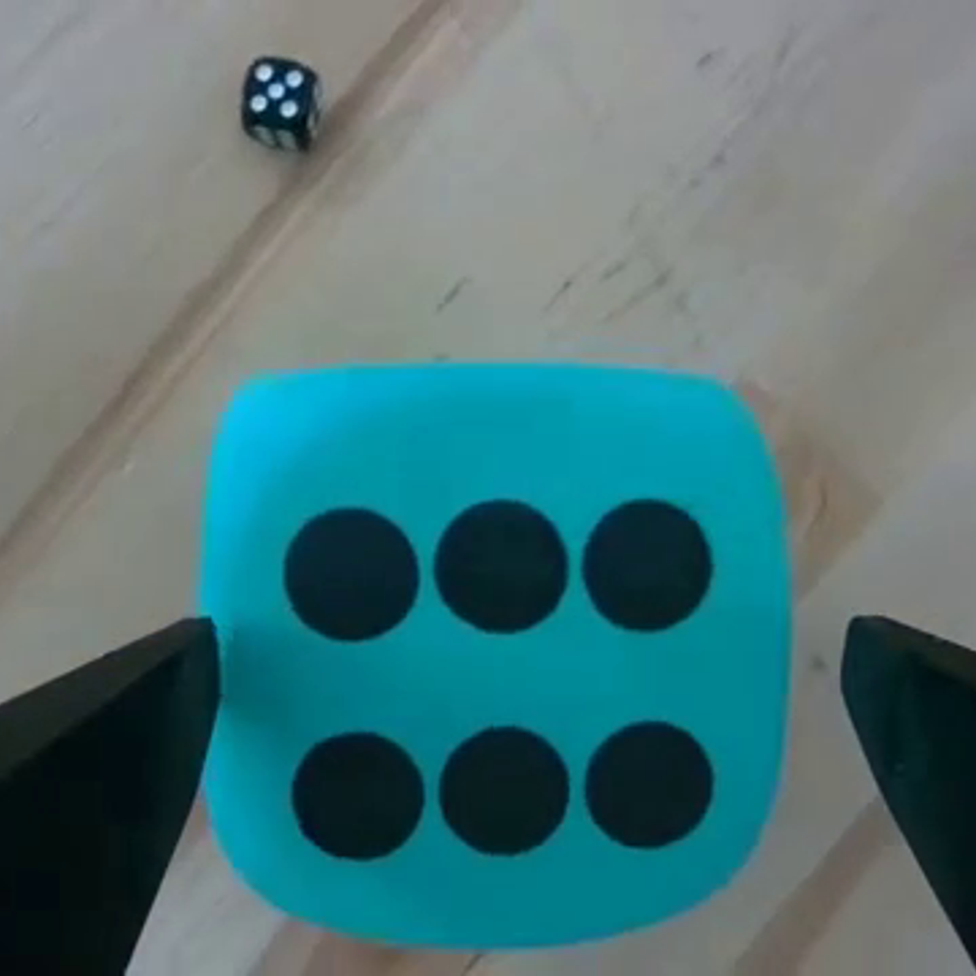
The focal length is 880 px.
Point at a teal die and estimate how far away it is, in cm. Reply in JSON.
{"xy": [494, 530], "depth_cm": 11.0}
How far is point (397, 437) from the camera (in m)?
0.11
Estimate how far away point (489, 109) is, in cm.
18.5
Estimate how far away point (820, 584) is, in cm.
19.5
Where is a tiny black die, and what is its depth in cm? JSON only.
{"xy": [283, 90], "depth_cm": 16.9}
